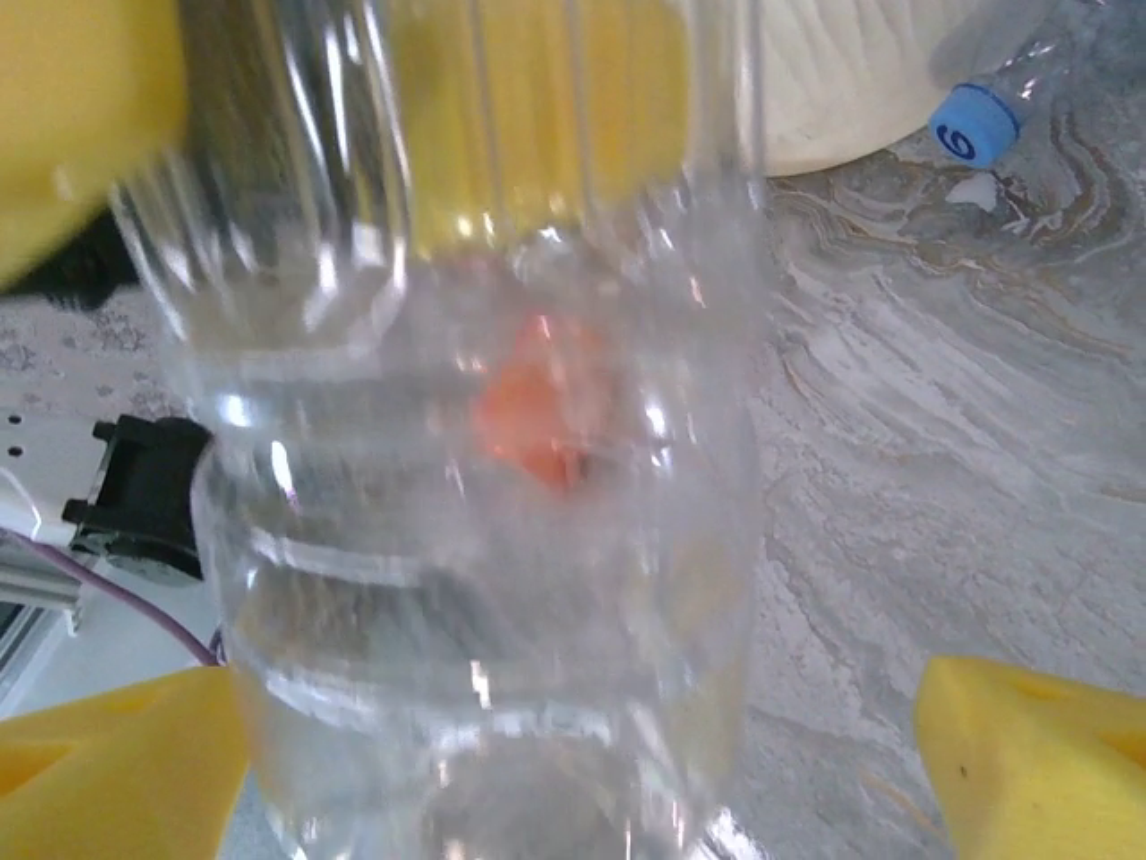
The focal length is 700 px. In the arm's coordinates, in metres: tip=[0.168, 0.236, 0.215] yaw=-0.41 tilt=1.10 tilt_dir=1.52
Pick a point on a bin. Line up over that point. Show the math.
Bin: pixel (842, 92)
Where the gripper would land: (924, 785)
Offset right in the picture ≈ 0.049 m (measured parallel to the ground, though from here the point appears left of the landing spot)
Offset up in the picture ≈ 0.270 m
Picture right, in the arm's axes = (cos(yaw), sin(yaw)) = (cos(-0.41), sin(-0.41)) = (0.917, -0.399)
Picture up, in the arm's axes = (-sin(yaw), cos(yaw)) = (0.399, 0.917)
Move = offset right × picture right + offset up × picture up = 0.049 × (0.917, -0.399) + 0.270 × (0.399, 0.917) = (0.153, 0.228) m
New position = tip + move = (0.168, 0.236) + (0.153, 0.228) = (0.321, 0.464) m
Length of the move = √(0.153² + 0.228²) = 0.275 m
Lined up before the move (within 0.02 m)? 0.275 ≥ 0.02, so no
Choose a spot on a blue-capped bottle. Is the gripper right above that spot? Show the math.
Blue-capped bottle: pixel (980, 122)
Where the gripper would land: (924, 785)
Offset right in the picture ≈ 0.090 m
Offset up in the picture ≈ 0.224 m
Picture right, in the arm's axes = (cos(yaw), sin(yaw)) = (cos(-0.41), sin(-0.41)) = (0.917, -0.399)
Picture up, in the arm's axes = (-sin(yaw), cos(yaw)) = (0.399, 0.917)
Move = offset right × picture right + offset up × picture up = 0.090 × (0.917, -0.399) + 0.224 × (0.399, 0.917) = (0.172, 0.169) m
New position = tip + move = (0.168, 0.236) + (0.172, 0.169) = (0.340, 0.405) m
Length of the move = √(0.172² + 0.169²) = 0.241 m
Lined up (within 0.02 m)? 0.241 ≥ 0.02, so no
